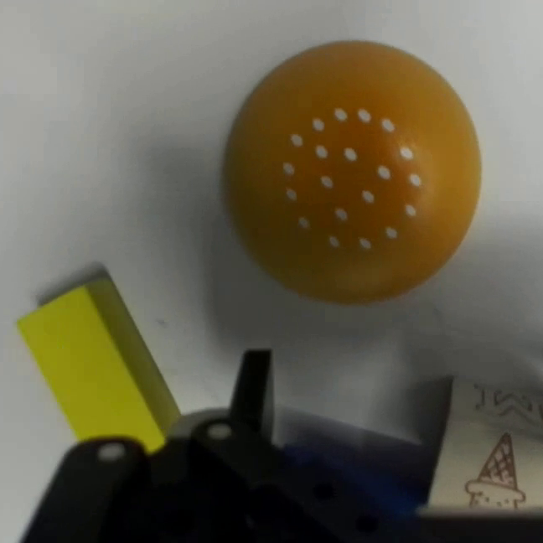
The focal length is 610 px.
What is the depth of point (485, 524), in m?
0.09
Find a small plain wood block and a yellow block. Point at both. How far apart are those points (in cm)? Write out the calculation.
Small plain wood block: pixel (497, 457), depth ≈ 14.3 cm
Yellow block: pixel (100, 369), depth ≈ 18.4 cm
Gap across the image ≈ 10.8 cm
Depth gap = 18.4 - 14.3 = 4.1 cm
Total distance = sqrt(gap across the image^2 + depth gap^2) = sqrt(10.8^2 + 4.1^2) = 11.6 cm
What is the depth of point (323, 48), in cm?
15.2
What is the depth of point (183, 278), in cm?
18.8
